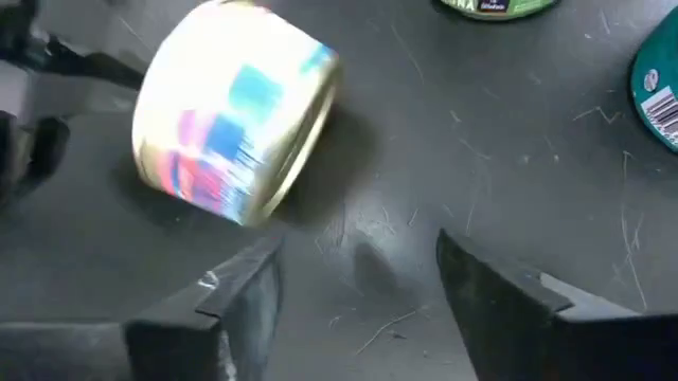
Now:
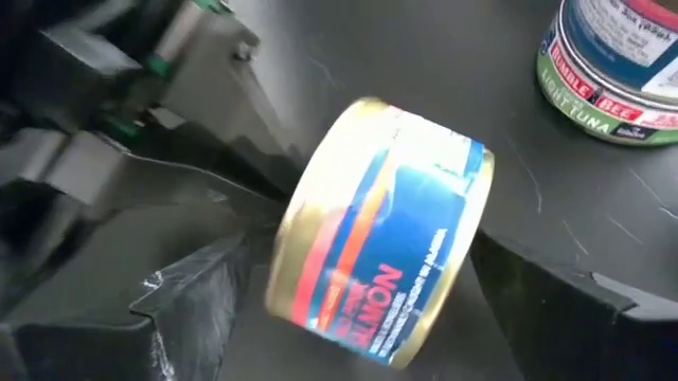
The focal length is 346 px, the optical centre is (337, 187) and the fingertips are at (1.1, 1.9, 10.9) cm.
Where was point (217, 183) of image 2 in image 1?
[118, 91]
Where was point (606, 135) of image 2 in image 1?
[476, 13]
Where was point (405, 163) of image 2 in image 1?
[246, 62]
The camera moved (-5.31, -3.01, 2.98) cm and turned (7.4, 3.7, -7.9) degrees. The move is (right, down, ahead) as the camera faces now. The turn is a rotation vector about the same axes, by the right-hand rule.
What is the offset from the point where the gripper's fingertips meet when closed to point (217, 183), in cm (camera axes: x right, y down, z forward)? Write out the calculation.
Same point in image 1: (118, 91)
Lens distortion: small
Corrected for the turn = (118, 91) rotated by (-7.4, -3.7, 7.9) degrees = (106, 104)
Parallax in x = 106 - 217 = -111 px
Pixels from centre = 106 - 337 = -231 px
Depth = (focal length * move right - pixels from centre * move ahead) / parallax = (346 * (-5.31) - (-231) * 2.98) / (-111) = (-1837.26 - (-688.38)) / (-111) = -1148.88 / (-111) = 10.4 cm
Right of the camera = (x - centre x) * depth / focal length = (217 - 337) * 10.4 / 346 = -3.6 cm
Down from the camera = (y - centre y) * depth / focal length = (183 - 187) * 10.4 / 346 = -0.1 cm
From the fingertips = (right, down, depth) - fingertips = (-3.6, -0.1, 10.4) - (1.1, 1.9, 10.9) = (-4.7, -2.0, -0.5) cm
Would the fingertips close on that exact spot? no
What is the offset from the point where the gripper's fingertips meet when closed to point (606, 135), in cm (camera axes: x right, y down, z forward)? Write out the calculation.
Same point in image 1: (476, 13)
Lens distortion: small
Corrected for the turn = (476, 13) rotated by (-7.4, -3.7, 7.9) degrees = (462, 86)
Parallax in x = 462 - 606 = -144 px
Pixels from centre = 462 - 337 = 125 px
Depth = (focal length * move right - pixels from centre * move ahead) / parallax = (346 * (-5.31) - 125 * 2.98) / (-144) = (-1837.26 - 372.5) / (-144) = -2209.76 / (-144) = 15.3 cm
Right of the camera ~ 12.1 cm
Down from the camera ~ -2.3 cm
From the fingertips = (right, down, depth) - fingertips = (12.1, -2.3, 15.3) - (1.1, 1.9, 10.9) = (11.0, -4.2, 4.4) cm
Would the fingertips close on that exact spot? no
